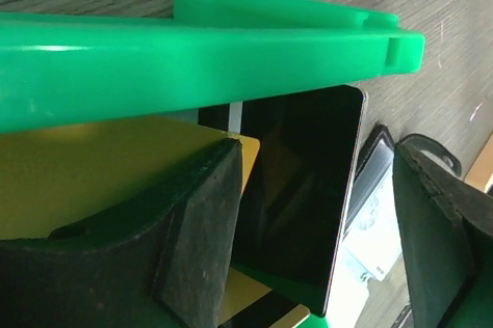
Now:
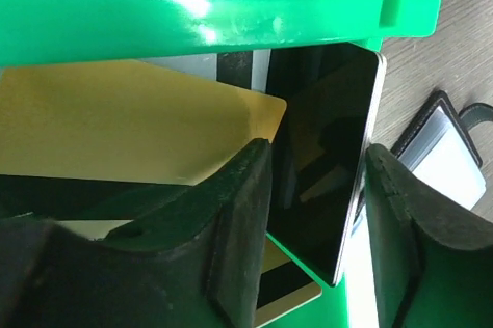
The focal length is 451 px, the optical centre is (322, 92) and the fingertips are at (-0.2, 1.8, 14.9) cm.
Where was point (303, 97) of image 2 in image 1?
[275, 136]
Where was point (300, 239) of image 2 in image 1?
[276, 269]
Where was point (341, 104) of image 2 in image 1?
[315, 140]
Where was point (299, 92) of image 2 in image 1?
[270, 132]
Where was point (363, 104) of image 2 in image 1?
[342, 138]
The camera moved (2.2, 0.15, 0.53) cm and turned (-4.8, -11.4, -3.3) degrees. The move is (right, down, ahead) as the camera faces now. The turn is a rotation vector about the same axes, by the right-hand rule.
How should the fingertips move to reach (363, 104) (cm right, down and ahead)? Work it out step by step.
Same point in image 1: (342, 138)
Lens distortion: small
Without the rotation = (342, 138) rotated by (4.8, 11.4, 3.3) degrees = (432, 104)
Shift in x = 432 - 363 = 69 px
Pixels from centre = 432 - 322 = 110 px
Depth = (focal length * move right - pixels from centre * move ahead) / shift = (451 * 2.2 - 110 * 0.53) / 69 = (992.2 - 58.3) / 69 = 933.9 / 69 = 13.5 cm
Right of the camera = (x - centre x) * depth / focal length = (363 - 322) * 13.5 / 451 = 1.2 cm
Down from the camera = (y - centre y) * depth / focal length = (104 - 92) * 13.5 / 451 = 0.4 cm
Offset = (right, down, depth) - fingertips = (1.2, 0.4, 13.5) - (-0.2, 1.8, 14.9) = (1.4, -1.4, -1.4) cm
Would closing now pinch that exact spot? no
